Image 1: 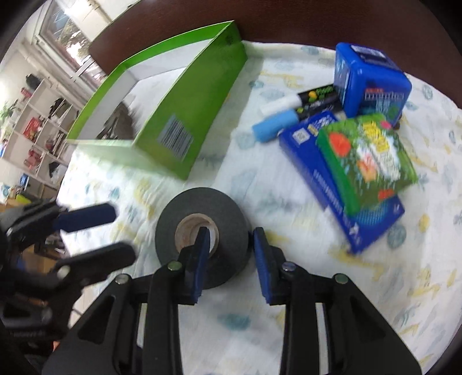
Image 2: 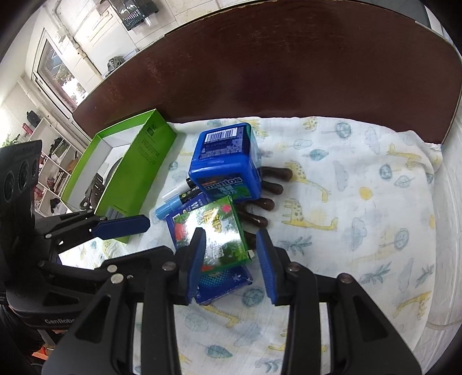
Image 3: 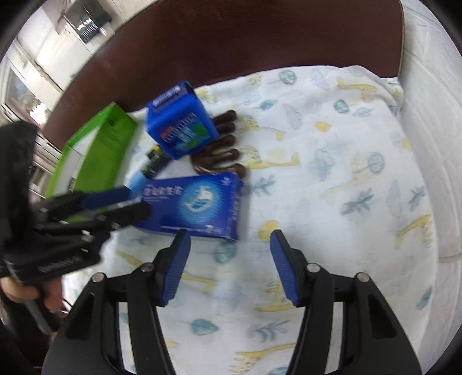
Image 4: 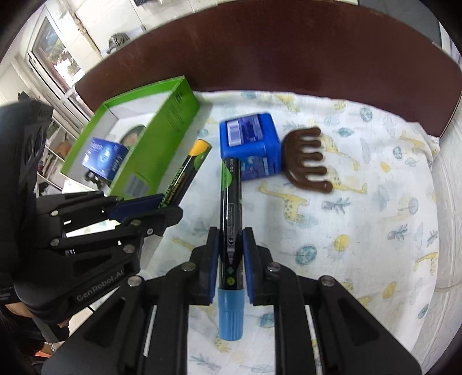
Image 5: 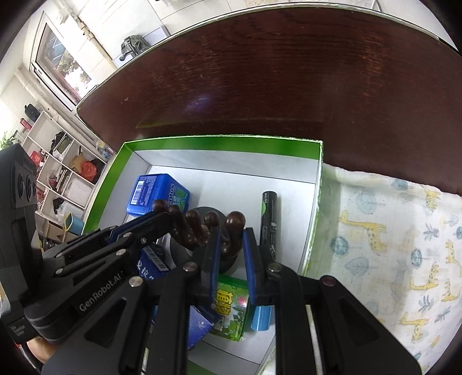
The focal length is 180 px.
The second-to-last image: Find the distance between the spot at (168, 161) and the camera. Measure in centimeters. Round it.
24 cm.

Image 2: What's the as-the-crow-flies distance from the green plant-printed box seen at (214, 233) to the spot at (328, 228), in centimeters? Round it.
11 cm.

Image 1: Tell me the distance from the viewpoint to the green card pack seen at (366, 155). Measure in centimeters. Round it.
9 cm.

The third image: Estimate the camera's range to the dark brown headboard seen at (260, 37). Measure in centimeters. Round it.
14 cm.

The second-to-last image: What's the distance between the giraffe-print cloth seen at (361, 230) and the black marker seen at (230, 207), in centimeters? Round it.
14 cm.

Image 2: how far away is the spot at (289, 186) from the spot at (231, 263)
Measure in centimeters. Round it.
10 cm.

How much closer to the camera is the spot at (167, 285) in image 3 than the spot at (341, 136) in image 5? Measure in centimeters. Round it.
5 cm.

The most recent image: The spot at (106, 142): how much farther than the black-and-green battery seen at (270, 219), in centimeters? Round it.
15 cm.

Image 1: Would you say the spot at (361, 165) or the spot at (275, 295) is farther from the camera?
The spot at (361, 165).

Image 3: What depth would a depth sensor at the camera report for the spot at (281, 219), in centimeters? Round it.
13 cm.

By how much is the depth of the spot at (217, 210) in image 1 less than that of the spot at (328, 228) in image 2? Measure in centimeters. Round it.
2 cm.

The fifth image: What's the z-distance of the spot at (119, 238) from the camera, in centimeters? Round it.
11 cm.

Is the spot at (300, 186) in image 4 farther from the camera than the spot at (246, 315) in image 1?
Yes.

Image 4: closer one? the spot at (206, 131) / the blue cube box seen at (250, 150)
The blue cube box seen at (250, 150).

